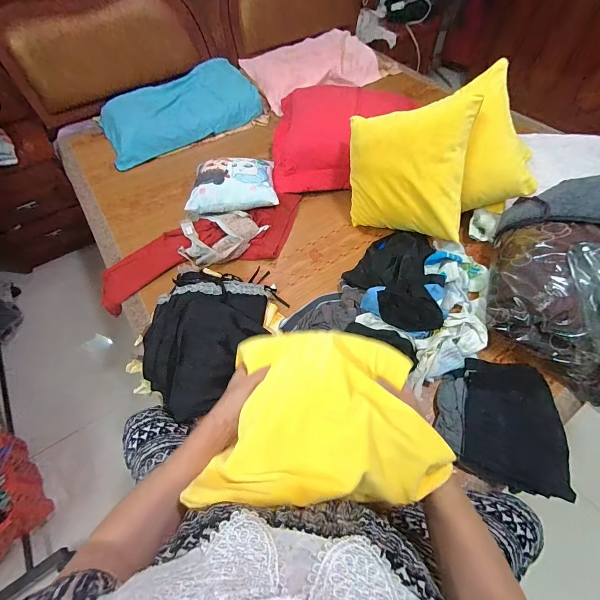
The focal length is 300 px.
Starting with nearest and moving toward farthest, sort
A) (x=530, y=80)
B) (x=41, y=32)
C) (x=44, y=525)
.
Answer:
(x=44, y=525) < (x=41, y=32) < (x=530, y=80)

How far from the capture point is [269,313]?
2.637 feet

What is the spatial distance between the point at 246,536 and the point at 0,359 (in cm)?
143.4

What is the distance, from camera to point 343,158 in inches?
40.22

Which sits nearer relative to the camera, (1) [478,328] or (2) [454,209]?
(1) [478,328]

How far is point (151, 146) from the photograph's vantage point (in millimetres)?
1224

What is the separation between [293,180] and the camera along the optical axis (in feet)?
3.456

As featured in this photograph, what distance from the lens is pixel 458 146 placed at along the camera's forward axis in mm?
741

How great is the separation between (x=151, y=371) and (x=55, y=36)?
1.487m

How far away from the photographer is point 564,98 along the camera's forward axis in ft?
5.910

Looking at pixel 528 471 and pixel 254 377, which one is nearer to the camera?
pixel 254 377

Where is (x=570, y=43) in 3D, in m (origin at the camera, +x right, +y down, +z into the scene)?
(1.517, -1.439, 1.676)

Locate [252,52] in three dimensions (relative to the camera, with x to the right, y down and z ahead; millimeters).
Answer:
(-247, -1295, 1561)

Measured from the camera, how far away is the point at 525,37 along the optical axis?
181.2 centimetres

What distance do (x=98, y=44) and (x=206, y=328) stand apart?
147.5 cm

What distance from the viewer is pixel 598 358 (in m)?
0.633

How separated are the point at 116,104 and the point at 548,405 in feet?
5.707

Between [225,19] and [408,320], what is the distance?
5.507ft

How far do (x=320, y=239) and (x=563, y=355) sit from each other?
2.249 ft

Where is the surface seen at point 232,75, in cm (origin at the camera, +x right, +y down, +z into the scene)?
(-30.8, -103.2, 136.9)

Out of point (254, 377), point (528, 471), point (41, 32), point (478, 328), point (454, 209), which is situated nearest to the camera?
point (254, 377)

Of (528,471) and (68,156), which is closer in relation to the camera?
(528,471)

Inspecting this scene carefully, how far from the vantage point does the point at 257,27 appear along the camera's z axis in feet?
5.017
